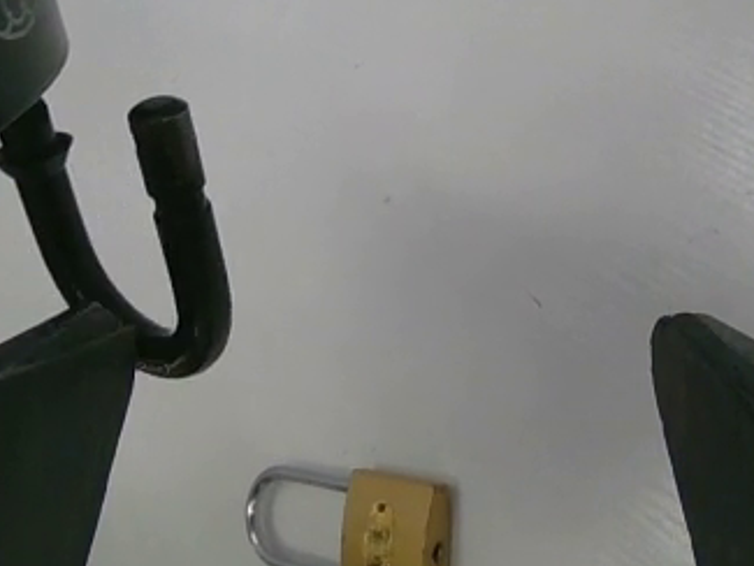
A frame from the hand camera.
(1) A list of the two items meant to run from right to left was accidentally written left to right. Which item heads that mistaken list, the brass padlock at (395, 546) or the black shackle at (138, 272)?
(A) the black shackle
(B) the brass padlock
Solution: A
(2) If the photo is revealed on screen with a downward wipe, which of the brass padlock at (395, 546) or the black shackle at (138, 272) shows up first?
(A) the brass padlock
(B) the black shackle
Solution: B
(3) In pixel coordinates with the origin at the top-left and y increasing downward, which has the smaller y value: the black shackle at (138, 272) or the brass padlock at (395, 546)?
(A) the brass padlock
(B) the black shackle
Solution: B
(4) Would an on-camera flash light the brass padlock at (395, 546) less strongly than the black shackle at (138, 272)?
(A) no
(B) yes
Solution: A
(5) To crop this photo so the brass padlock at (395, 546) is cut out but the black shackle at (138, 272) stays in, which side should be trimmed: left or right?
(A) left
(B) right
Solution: B
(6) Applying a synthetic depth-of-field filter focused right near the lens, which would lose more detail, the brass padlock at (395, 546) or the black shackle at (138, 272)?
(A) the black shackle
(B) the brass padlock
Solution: A
